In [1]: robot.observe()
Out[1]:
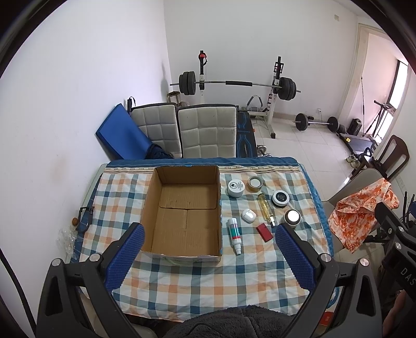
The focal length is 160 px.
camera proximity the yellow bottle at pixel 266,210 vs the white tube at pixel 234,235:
The white tube
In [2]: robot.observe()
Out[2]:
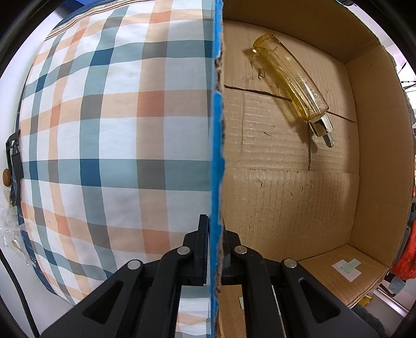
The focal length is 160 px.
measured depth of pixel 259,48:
14.4 centimeters
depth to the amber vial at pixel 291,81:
14.3 centimeters
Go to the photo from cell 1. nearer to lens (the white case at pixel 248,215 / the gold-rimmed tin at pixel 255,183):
The white case
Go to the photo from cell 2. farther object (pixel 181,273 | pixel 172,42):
Pixel 172,42
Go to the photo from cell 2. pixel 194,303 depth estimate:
16.2 centimeters
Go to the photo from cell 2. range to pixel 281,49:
13.5 centimeters
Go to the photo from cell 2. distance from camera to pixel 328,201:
17.1 centimeters
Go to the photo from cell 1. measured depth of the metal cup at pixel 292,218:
53.1 centimeters
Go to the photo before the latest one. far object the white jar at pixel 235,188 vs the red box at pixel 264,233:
The white jar
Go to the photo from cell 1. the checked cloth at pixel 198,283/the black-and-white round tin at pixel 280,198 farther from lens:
The black-and-white round tin
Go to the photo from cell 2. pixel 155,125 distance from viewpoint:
15.1 centimeters
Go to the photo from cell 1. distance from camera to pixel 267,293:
38.8 centimeters
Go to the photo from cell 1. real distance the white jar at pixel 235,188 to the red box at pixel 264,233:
21.7 centimeters
